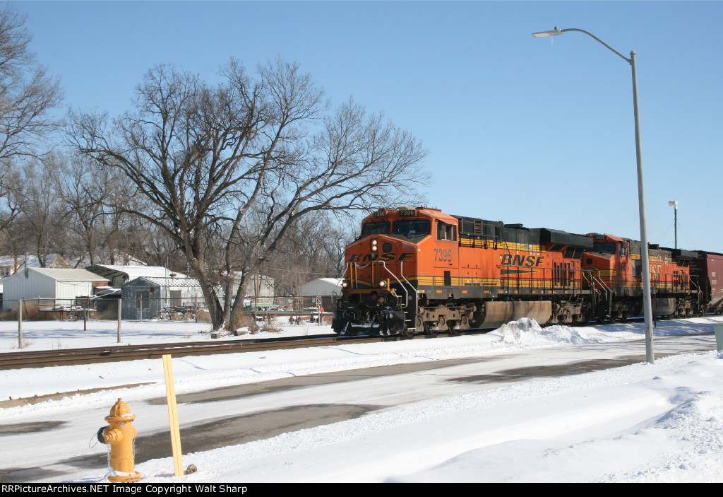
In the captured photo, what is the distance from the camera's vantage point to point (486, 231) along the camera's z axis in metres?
22.2

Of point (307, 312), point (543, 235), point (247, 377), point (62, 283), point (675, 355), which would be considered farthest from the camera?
point (62, 283)

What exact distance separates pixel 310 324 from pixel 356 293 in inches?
585

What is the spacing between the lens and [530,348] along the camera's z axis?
18.8 m

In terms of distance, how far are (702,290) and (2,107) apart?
131 ft

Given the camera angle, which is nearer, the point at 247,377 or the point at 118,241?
the point at 247,377

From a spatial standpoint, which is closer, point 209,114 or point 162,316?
point 209,114

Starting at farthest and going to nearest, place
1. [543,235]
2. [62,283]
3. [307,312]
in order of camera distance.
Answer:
[62,283] → [307,312] → [543,235]

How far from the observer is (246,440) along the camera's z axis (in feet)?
24.7

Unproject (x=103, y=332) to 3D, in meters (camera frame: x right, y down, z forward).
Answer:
(-12.44, 4.05, 29.59)

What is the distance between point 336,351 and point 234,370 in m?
3.58

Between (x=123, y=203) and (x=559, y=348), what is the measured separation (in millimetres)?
17429

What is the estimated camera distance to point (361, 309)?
19.9 meters

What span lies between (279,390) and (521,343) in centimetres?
1036

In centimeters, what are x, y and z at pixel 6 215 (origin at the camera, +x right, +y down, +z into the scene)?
(-3703, -346, 6394)

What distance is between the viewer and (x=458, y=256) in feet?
68.7

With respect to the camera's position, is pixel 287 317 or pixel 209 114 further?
pixel 287 317

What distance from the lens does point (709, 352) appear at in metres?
16.1

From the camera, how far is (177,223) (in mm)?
24812

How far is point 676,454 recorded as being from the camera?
6.06 meters

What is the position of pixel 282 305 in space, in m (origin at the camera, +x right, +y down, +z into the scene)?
(-6.87, 4.99, 53.56)

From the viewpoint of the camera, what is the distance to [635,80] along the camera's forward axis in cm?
1395

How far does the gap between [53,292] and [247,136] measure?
117 feet
